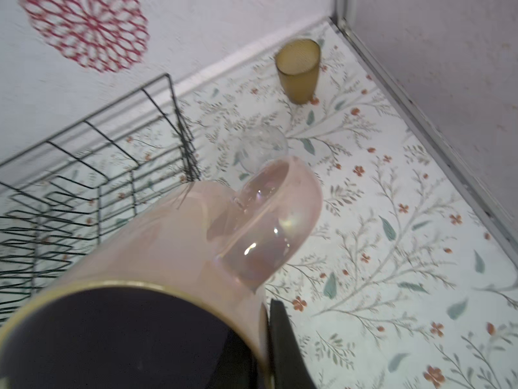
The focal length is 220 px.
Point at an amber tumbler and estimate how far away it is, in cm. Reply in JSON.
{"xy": [297, 60], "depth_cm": 36.5}
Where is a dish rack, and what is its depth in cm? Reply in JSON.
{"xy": [40, 208], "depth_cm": 48.9}
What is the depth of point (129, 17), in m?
0.386
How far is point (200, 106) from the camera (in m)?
0.472
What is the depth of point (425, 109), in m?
0.390
